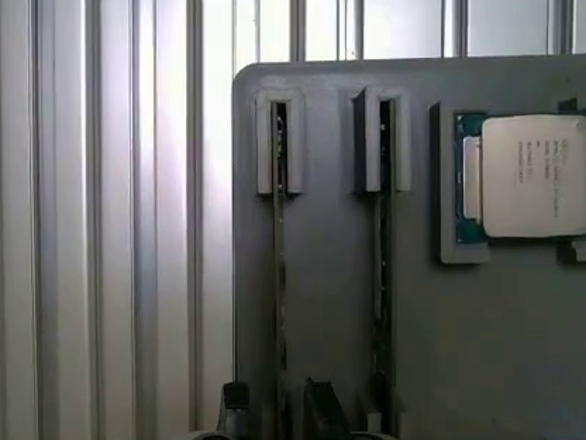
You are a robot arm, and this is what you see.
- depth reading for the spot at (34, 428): 20.7cm
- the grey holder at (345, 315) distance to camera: 21.0cm
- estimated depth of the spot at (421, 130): 21.1cm
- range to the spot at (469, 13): 21.9cm
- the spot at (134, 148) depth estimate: 21.2cm
